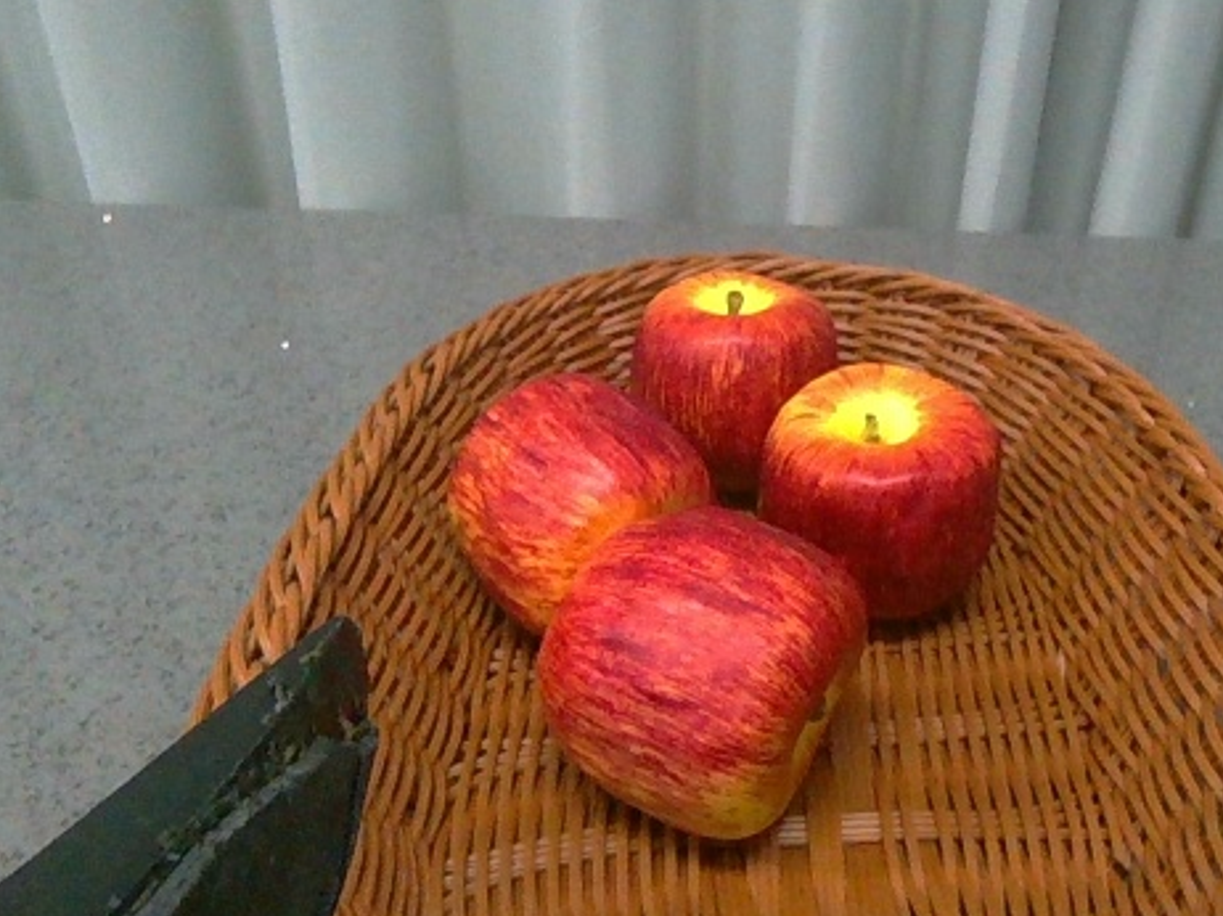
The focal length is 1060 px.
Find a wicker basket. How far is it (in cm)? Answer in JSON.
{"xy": [1025, 837], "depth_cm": 24.6}
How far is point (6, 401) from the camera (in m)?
0.43
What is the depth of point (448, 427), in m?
0.32
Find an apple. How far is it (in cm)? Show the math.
Location: (702, 647)
Edge pixels: (627, 800), (765, 525)
Span in the image = sqrt((765 - 627)^2 + (800 - 525)^2) = 308 px
Actual span ≈ 6.6 cm
Distance = focal length * actual span / span in the image = 1060 * 6.6 / 308 = 22.7 cm
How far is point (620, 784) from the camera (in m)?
0.23
